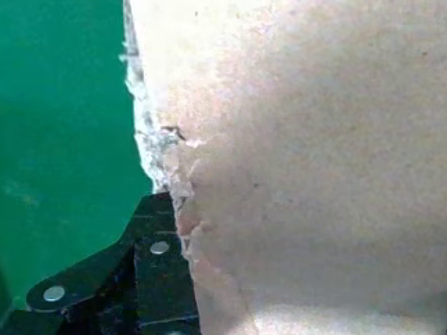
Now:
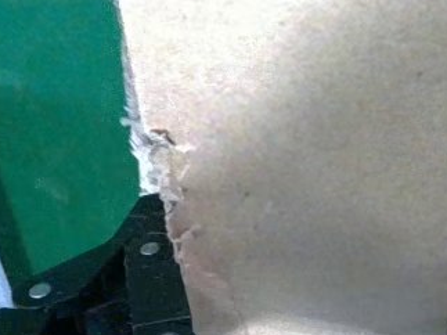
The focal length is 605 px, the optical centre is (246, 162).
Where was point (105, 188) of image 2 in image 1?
[76, 192]
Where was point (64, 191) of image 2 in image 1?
[35, 196]
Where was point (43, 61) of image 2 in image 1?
[12, 63]
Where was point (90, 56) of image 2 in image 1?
[60, 57]
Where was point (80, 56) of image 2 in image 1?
[51, 57]
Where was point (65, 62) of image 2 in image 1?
[35, 64]
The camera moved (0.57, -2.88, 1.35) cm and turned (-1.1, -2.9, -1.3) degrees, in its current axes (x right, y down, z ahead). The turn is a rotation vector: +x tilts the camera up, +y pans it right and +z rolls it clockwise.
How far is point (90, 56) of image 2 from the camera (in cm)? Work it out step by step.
Match in image 1: (60, 57)
Lens distortion: small
Without the rotation = (60, 57) rotated by (1.1, 2.9, 1.3) degrees = (95, 43)
Shift in y = 43 - 56 = -13 px
Pixels from centre = 43 - 162 = -119 px
Depth = (focal length * move down - pixels from centre * move ahead) / shift = (605 * (-2.88) - (-119) * 1.35) / (-13) = (-1742.4 - (-160.65)) / (-13) = -1581.75 / (-13) = 121.7 cm
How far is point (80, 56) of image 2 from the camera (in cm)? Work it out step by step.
Match in image 1: (51, 57)
Lens distortion: small
Without the rotation = (51, 57) rotated by (1.1, 2.9, 1.3) degrees = (86, 43)
Shift in y = 43 - 56 = -13 px
Pixels from centre = 43 - 162 = -119 px
Depth = (focal length * move down - pixels from centre * move ahead) / shift = (605 * (-2.88) - (-119) * 1.35) / (-13) = (-1742.4 - (-160.65)) / (-13) = -1581.75 / (-13) = 121.7 cm
